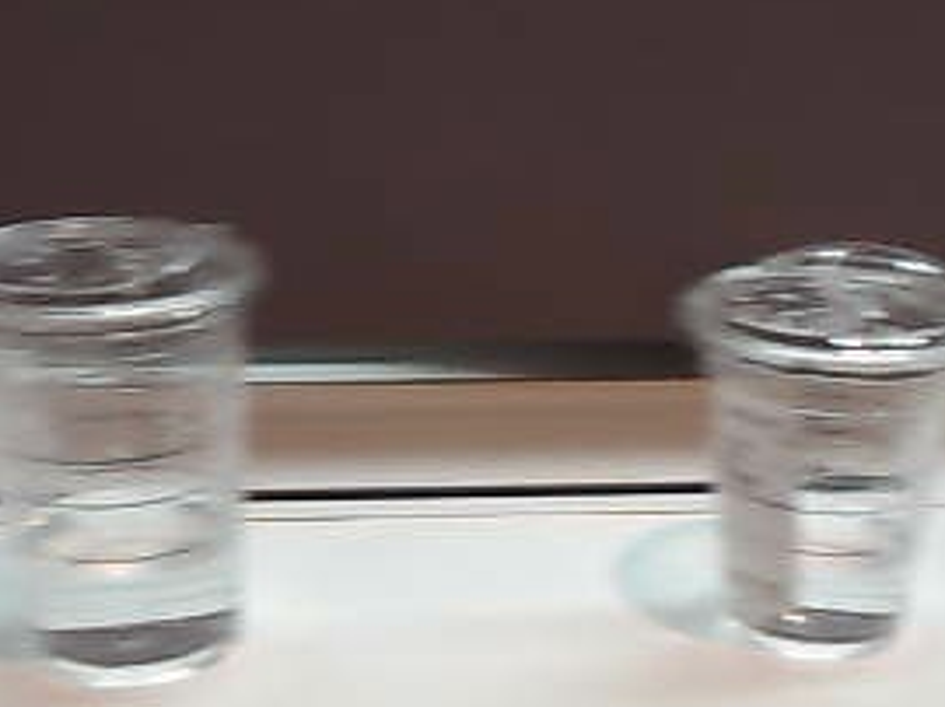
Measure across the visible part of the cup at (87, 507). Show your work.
Real span ~ 14.0 cm
Edge pixels: (87, 218), (87, 680)
Apparent span = 680 - 218 = 462 px
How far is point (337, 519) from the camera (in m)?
0.602
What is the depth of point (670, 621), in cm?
52.8
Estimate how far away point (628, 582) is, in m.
0.556
